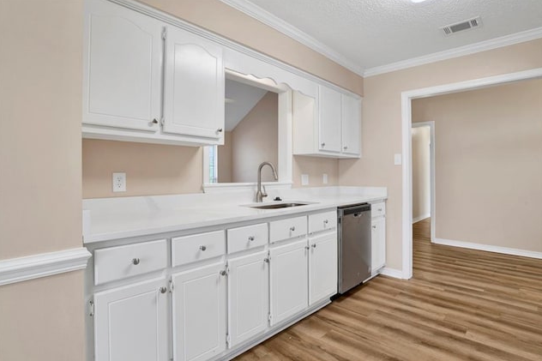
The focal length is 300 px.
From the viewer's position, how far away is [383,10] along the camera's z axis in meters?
2.39

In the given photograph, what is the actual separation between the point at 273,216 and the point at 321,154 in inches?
56.2

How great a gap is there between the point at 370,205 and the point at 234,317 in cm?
197

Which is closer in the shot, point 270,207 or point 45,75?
point 45,75

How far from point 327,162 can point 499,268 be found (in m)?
2.47

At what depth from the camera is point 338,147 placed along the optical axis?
11.1ft

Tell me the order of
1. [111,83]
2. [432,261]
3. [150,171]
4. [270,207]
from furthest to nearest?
[432,261] → [270,207] → [150,171] → [111,83]

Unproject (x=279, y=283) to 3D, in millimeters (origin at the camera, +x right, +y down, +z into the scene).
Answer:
(57, 721, 2122)

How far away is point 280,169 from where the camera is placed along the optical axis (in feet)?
10.7

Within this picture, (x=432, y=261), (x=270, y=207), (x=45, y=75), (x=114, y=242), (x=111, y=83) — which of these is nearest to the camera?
(x=45, y=75)

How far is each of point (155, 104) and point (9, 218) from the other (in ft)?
3.24

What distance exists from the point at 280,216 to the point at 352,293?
141 centimetres

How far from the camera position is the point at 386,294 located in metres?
2.95

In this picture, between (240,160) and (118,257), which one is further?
(240,160)

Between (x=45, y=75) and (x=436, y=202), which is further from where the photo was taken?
(x=436, y=202)

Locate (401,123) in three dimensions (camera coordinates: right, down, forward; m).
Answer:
(1.50, -0.65, 3.47)

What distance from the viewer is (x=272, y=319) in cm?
207

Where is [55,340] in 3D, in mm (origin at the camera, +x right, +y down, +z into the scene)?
(-763, 567, 1072)

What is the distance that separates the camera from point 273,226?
6.81 ft

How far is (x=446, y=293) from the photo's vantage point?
295 cm

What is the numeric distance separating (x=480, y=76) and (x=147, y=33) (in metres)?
3.10

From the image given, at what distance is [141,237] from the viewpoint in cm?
141

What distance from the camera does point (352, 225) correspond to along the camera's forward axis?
288 cm
